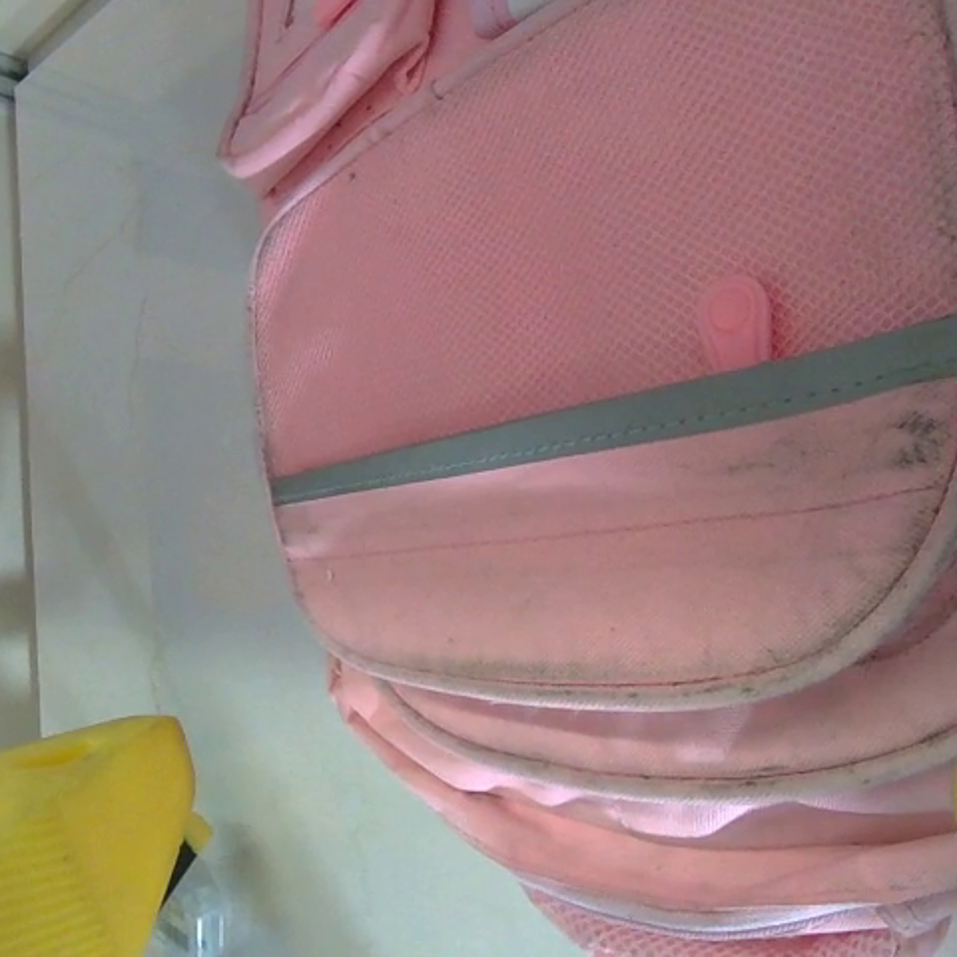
<question>Sighting down the gripper, is the grey-striped pocket at (627, 459) within 3 cm of that line?</question>
<answer>Yes</answer>
